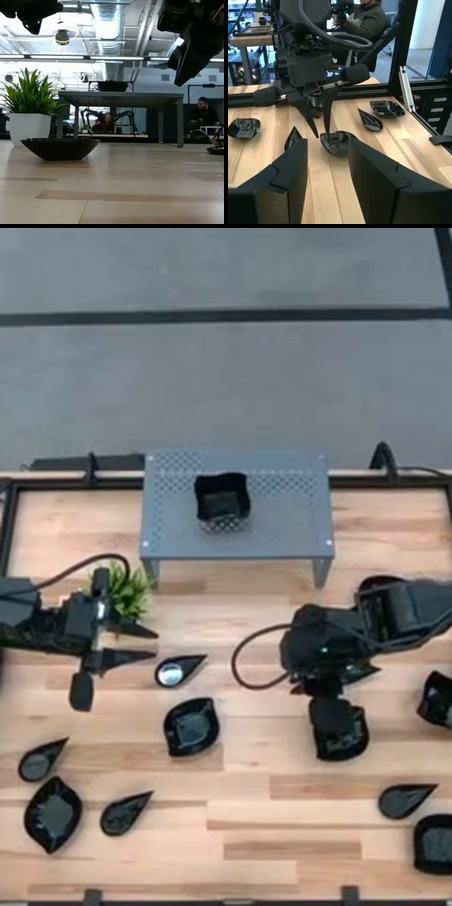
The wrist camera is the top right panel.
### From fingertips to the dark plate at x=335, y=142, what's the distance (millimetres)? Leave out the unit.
363

